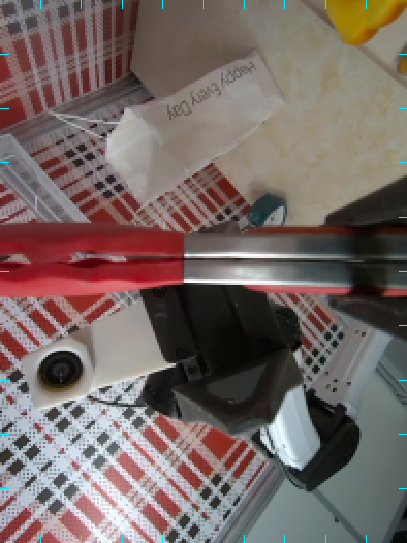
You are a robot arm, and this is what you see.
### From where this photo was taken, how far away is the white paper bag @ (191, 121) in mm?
431 millimeters

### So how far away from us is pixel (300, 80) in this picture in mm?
478 millimeters

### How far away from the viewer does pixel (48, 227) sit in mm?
78 millimeters

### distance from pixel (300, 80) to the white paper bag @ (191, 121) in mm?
209 millimeters

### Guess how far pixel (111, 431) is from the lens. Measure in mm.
595 millimeters

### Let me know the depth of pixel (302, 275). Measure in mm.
75 millimeters

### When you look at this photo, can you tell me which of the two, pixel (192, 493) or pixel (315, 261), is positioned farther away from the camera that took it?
Pixel (192, 493)

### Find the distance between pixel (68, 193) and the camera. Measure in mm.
681 millimeters

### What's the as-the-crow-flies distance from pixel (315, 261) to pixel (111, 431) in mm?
663 millimeters

